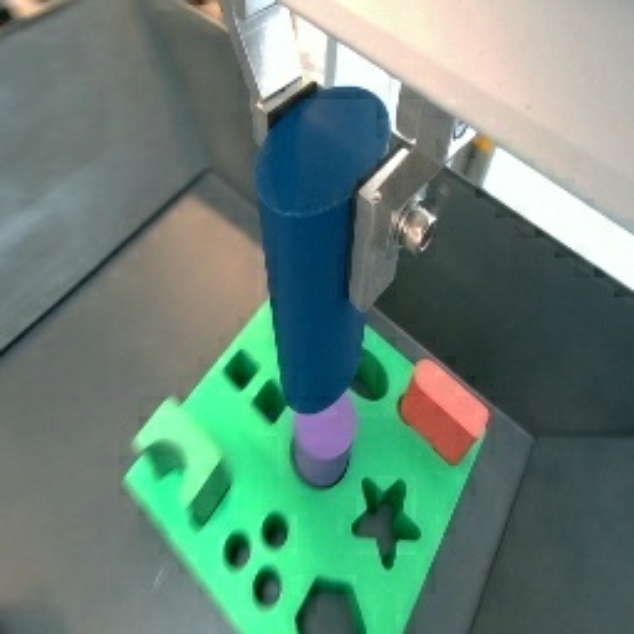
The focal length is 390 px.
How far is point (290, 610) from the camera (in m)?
0.29
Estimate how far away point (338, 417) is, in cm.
30.2
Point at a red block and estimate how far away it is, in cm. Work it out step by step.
Position in the image: (434, 404)
Edges: (420, 431), (464, 387)
Apparent size = √((464 − 420)² + (431 − 387)²) = 62 px
Real size ≈ 5.1 cm
Distance = focal length × real size ÷ apparent size = 390 × 5.1 ÷ 62 = 32.1 cm
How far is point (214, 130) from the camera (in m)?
0.52
